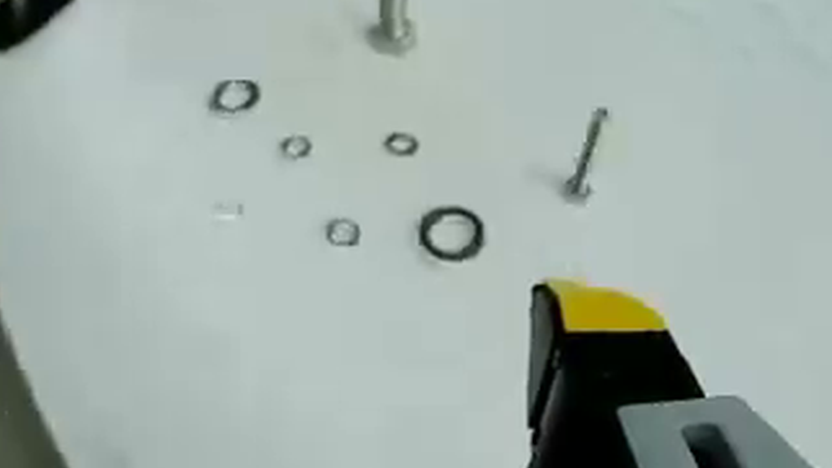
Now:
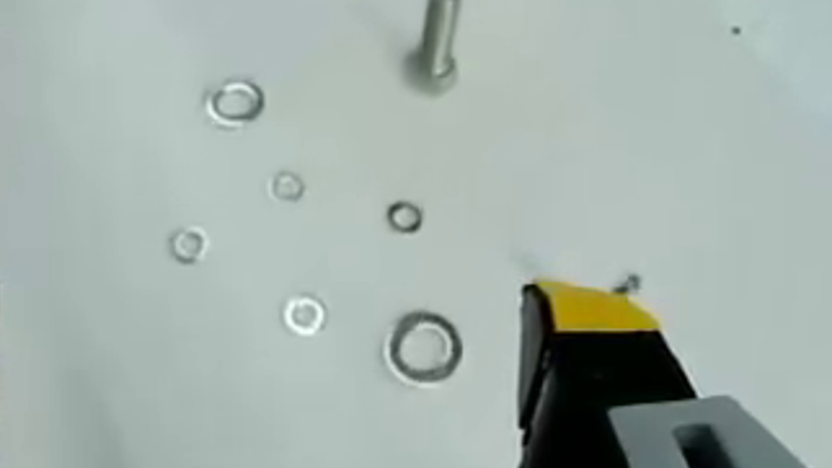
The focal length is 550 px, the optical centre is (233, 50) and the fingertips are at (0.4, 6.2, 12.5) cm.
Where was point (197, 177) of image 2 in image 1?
[214, 161]
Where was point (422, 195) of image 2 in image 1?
[412, 127]
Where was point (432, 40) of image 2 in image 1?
[388, 9]
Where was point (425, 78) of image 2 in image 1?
[390, 43]
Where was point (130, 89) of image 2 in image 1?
[135, 109]
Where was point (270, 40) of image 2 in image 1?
[251, 44]
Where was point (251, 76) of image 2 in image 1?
[243, 76]
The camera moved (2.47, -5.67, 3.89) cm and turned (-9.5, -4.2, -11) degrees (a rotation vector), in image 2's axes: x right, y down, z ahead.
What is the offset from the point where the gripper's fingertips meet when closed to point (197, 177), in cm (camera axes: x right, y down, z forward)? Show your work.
Match in image 1: (214, 161)
Lens distortion: small
With the camera's turn undone = (214, 161) rotated by (9.5, 4.2, 11) degrees = (242, 67)
Shift in y = 67 - 177 = -110 px
Pixels from centre = 67 - 50 = 17 px
Depth = (focal length * move down - pixels from centre * move ahead) / shift = (550 * (-5.67) - 17 * 3.89) / (-110) = (-3118.5 - 66.13) / (-110) = -3184.63 / (-110) = 29.0 cm
Right of the camera = (x - centre x) * depth / focal length = (197 - 233) * 29.0 / 550 = -1.9 cm
Down from the camera = (y - centre y) * depth / focal length = (177 - 50) * 29.0 / 550 = 6.7 cm
Offset = (right, down, depth) - fingertips = (-1.9, 6.7, 29.0) - (0.4, 6.2, 12.5) = (-2.3, 0.5, 16.5) cm
If I closed now, would that point be between the fingertips? no
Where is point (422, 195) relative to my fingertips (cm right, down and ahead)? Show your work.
Match in image 1: (412, 127)
Lens distortion: small
With the camera's turn undone = (412, 127) rotated by (9.5, 4.2, 11) degrees = (445, 74)
Shift in y = 74 - 195 = -121 px
Pixels from centre = 74 - 50 = 24 px
Depth = (focal length * move down - pixels from centre * move ahead) / shift = (550 * (-5.67) - 24 * 3.89) / (-121) = (-3118.5 - 93.36) / (-121) = -3211.86 / (-121) = 26.5 cm
Right of the camera ≈ 9.7 cm
Down from the camera ≈ 7.5 cm
Offset = (right, down, depth) - fingertips = (9.7, 7.5, 26.5) - (0.4, 6.2, 12.5) = (9.3, 1.3, 14.0) cm
If I closed now, would that point be between the fingertips? no
